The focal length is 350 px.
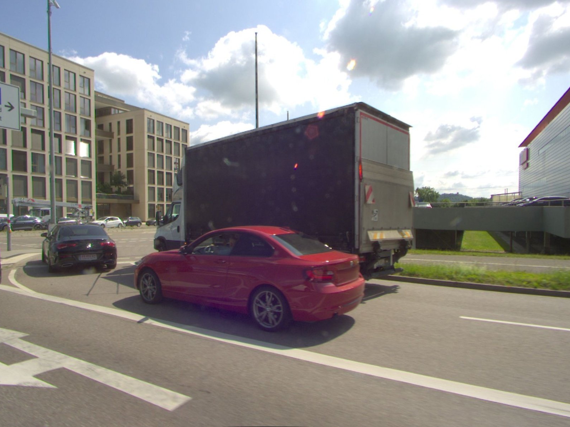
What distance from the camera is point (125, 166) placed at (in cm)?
7476

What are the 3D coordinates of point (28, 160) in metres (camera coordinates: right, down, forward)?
(-38.83, -7.72, 50.97)

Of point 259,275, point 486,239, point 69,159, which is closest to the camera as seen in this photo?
point 259,275

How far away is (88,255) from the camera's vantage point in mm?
9438

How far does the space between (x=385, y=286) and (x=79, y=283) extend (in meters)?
7.30

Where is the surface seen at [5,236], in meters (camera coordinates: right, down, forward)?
(-5.15, 0.40, 6.14)

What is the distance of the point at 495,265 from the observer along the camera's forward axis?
1066 cm

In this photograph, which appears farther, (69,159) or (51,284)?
(69,159)

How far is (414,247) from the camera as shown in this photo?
26.8ft

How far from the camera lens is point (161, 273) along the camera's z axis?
6038 millimetres

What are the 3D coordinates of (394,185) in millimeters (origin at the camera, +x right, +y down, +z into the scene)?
(2346, -582, 7716)

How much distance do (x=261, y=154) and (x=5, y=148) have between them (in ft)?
186

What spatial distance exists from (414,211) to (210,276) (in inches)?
213

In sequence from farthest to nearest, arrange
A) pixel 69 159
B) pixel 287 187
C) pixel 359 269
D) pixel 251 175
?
pixel 69 159, pixel 251 175, pixel 287 187, pixel 359 269

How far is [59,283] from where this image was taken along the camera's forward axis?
26.0 feet

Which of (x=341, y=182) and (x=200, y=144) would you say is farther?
(x=200, y=144)

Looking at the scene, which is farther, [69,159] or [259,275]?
[69,159]

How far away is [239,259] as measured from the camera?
5.21 m

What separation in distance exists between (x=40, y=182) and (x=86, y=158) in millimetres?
9090

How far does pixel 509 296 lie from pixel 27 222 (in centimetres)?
3711

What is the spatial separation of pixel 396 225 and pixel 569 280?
3870 millimetres

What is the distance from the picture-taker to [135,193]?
7359 centimetres

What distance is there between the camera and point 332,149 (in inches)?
290
